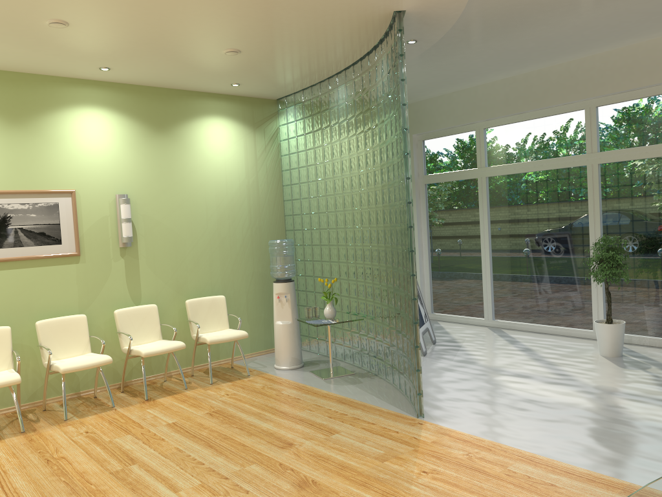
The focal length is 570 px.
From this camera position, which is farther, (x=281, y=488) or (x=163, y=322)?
(x=163, y=322)

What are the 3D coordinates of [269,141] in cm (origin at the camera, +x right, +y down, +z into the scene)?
(-81, -142, 760)

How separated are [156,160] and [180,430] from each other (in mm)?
3192

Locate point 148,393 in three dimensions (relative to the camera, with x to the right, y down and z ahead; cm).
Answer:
(-191, 152, 601)

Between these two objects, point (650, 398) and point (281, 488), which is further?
point (650, 398)

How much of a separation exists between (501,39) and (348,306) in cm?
336

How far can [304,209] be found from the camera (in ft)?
24.1

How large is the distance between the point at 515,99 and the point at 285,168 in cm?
325

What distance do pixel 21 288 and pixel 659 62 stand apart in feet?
23.6

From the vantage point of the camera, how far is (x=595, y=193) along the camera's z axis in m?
7.12

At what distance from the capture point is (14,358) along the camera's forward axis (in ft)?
18.6

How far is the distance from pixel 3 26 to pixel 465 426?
480 cm

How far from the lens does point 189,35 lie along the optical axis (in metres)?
4.94

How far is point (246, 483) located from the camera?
3767 millimetres

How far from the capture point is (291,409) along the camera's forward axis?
5.23 meters

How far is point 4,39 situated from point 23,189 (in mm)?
1540

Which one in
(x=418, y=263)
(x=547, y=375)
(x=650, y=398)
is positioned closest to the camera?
(x=650, y=398)

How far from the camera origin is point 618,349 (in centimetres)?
635

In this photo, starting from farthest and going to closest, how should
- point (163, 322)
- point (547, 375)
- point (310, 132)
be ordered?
1. point (310, 132)
2. point (163, 322)
3. point (547, 375)

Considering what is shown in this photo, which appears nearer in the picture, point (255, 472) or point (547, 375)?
point (255, 472)

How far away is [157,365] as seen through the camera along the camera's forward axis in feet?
21.7

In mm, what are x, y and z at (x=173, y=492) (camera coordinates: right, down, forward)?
(-1015, 1574, 3698)

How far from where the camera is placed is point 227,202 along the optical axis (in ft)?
23.6
